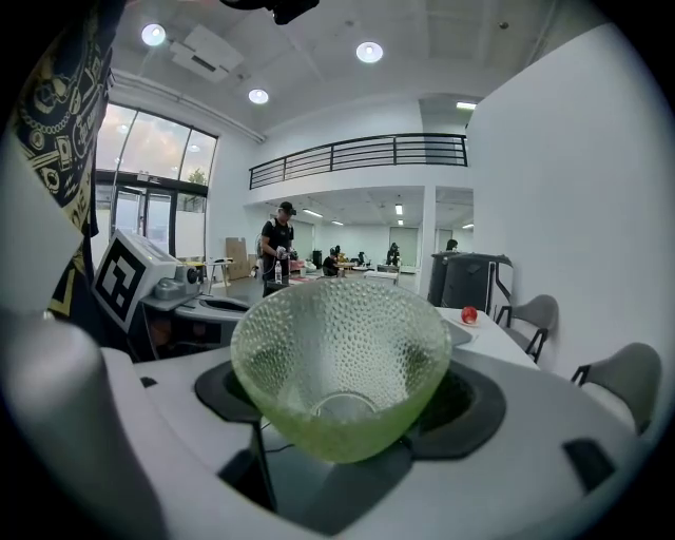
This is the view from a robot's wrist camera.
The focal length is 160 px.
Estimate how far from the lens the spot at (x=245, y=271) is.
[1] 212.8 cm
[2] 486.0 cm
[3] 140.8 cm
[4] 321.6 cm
2

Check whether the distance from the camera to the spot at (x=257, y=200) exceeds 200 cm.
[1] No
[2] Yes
2

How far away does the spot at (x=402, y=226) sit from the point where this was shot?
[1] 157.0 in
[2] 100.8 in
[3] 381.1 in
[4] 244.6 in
4

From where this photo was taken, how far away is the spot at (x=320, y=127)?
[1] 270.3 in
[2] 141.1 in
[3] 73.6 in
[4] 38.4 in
2

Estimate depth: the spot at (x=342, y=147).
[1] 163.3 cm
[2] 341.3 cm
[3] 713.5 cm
2

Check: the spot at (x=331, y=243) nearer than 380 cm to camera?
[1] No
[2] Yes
1

